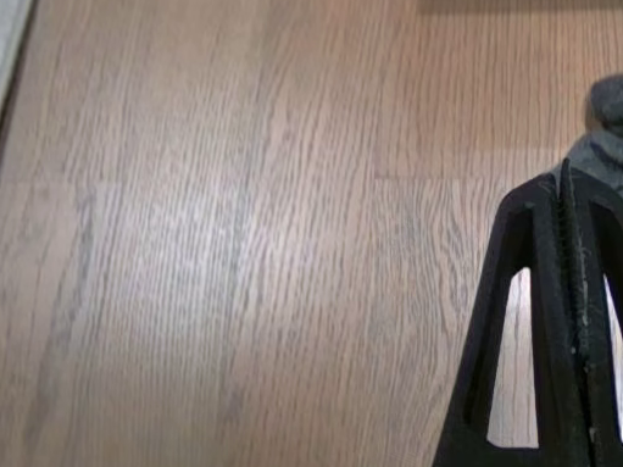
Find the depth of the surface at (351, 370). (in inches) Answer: I'd estimate 27.9 in.
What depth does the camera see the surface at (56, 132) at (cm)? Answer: The depth is 87.9 cm.
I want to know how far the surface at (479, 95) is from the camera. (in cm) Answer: Looks like 76.3 cm.
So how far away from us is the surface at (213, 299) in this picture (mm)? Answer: About 768 mm from the camera.
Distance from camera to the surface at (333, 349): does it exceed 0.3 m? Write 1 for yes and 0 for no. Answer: 1
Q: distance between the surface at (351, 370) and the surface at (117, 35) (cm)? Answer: roughly 45.3 cm
